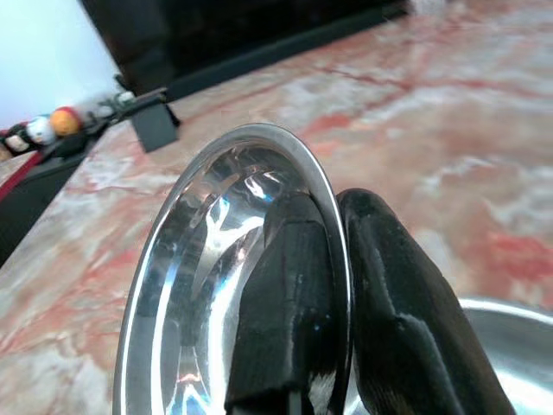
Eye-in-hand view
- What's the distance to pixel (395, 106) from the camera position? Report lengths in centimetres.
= 43
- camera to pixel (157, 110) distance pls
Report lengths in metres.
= 0.58
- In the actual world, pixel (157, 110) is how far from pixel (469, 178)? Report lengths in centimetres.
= 48
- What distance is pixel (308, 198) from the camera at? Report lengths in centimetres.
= 9
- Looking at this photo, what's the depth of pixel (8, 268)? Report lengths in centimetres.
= 45
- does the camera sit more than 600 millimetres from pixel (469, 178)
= No
